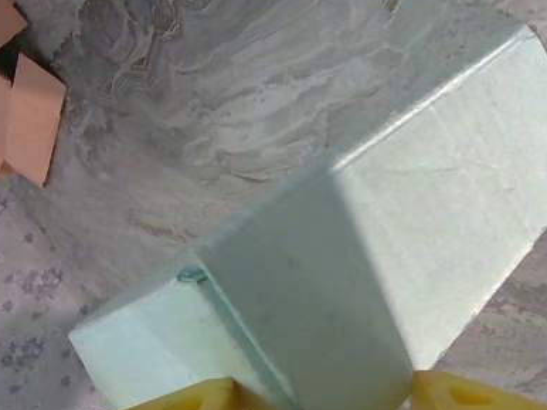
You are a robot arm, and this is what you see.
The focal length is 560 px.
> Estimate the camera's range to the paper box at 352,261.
About 9.5 centimeters from the camera.
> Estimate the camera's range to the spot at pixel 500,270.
About 11.4 centimeters from the camera.
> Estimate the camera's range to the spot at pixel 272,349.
About 8.5 centimeters from the camera.
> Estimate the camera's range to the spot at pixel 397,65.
About 16.3 centimeters from the camera.
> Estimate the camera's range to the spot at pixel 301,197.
About 9.2 centimeters from the camera.
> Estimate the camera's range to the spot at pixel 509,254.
About 11.6 centimeters from the camera.
